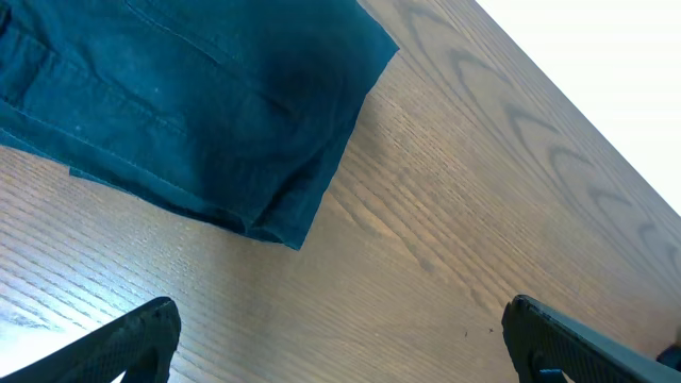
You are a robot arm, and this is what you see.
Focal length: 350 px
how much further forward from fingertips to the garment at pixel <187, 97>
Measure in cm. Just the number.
18
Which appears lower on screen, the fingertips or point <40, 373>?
point <40, 373>
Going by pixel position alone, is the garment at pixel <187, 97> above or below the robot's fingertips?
above
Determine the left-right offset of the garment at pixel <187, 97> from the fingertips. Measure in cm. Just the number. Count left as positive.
11
